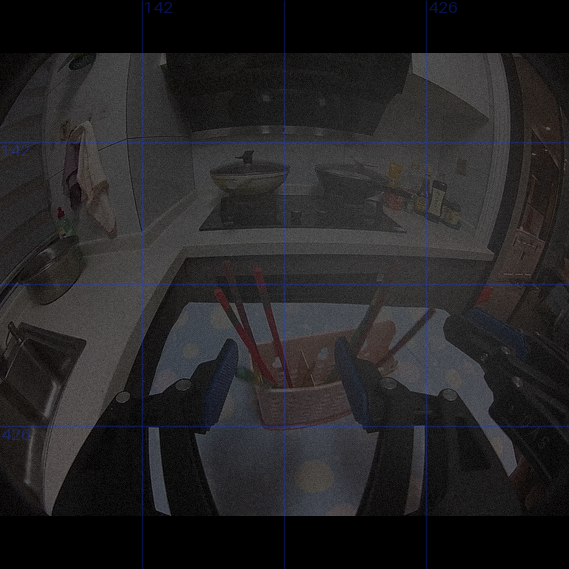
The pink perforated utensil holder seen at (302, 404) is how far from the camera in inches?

8.5 inches

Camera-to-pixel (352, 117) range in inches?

29.9 inches

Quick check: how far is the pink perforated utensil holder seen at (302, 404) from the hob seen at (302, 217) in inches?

26.5 inches

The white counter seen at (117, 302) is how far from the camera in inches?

15.2 inches

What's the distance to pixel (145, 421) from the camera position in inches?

2.4 inches

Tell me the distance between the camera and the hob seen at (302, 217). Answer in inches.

30.4 inches

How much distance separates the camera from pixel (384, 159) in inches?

38.7 inches

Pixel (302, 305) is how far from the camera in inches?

17.7 inches

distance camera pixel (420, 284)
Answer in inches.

30.3 inches

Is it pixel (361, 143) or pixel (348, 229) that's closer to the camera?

pixel (348, 229)

